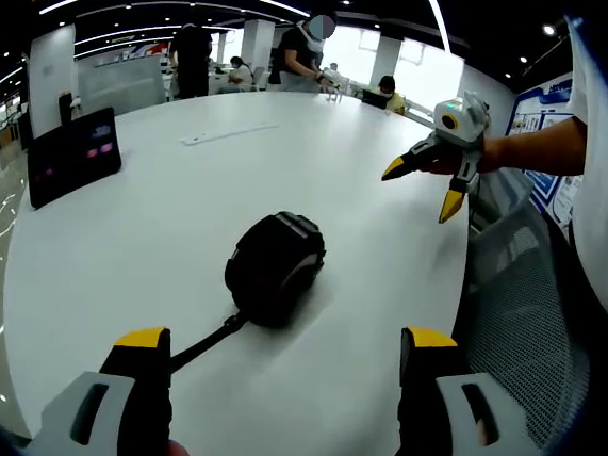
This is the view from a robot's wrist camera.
Measured from the camera, the tape measure at pixel [275, 270] is 6.0 inches away.
The z-distance from the camera to the spot at pixel [354, 81] is 196.0 inches.
Measured point to point, the spot at pixel [409, 59] and the tape measure at pixel [275, 270] are 247.9 inches apart.
The depth of the spot at pixel [417, 206] is 16.6 inches.
Seen from the camera, the spot at pixel [317, 315] lies at a depth of 8.2 inches.
